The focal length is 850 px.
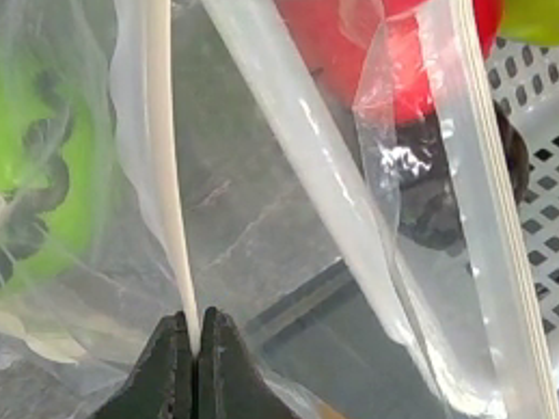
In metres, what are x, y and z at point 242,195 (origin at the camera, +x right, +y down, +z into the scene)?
(-0.016, -0.006, 0.368)

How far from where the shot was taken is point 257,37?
236 millimetres

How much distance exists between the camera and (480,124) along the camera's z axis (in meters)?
0.190

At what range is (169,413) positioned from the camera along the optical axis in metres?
0.099

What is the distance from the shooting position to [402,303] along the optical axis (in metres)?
0.281

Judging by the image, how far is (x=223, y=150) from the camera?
13.99 inches

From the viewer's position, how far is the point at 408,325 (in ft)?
0.938

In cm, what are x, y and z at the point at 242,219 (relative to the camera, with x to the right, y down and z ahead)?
(-1.7, 0.4, 37.3)

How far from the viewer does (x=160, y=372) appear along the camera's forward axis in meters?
0.114

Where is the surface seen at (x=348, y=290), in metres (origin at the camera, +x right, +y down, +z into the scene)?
(0.032, 0.038, 0.401)

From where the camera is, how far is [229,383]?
0.111 meters

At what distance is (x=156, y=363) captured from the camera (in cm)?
11.8
